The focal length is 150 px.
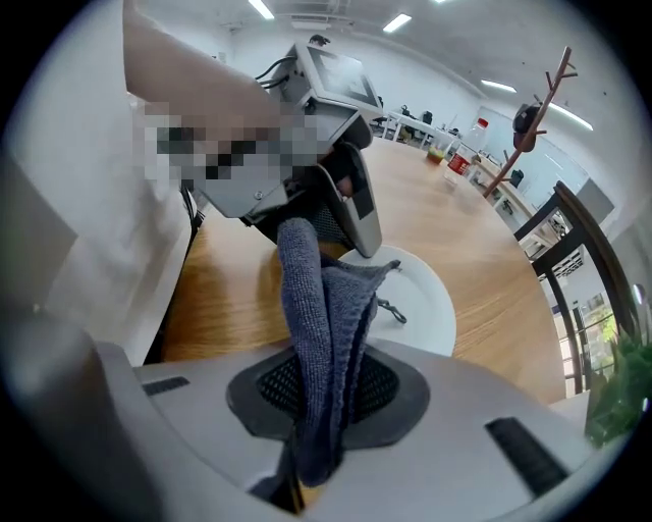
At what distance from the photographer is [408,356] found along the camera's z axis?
0.068 m

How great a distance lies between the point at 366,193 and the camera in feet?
0.372

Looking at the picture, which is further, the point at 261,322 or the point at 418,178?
the point at 418,178

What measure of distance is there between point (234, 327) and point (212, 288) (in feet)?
0.162

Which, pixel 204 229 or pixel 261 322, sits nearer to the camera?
pixel 261 322

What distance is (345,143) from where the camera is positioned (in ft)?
0.314

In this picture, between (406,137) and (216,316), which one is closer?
(216,316)

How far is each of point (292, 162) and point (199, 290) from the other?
15.2 centimetres

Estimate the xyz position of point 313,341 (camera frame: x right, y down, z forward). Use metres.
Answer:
(-0.009, 0.042, 0.074)

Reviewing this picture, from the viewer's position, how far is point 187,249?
152 millimetres

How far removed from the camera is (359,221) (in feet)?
0.401

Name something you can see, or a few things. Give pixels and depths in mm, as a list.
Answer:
- plate (427,305): 149 mm
- folded cloth (324,327): 77 mm

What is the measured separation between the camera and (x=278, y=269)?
0.156 m

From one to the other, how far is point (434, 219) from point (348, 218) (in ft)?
0.726

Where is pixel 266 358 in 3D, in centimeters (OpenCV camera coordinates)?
(-3.3, 5.1, 6.9)

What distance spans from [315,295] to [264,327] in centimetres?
7.9

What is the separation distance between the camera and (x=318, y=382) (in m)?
0.069

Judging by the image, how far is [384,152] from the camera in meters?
0.403
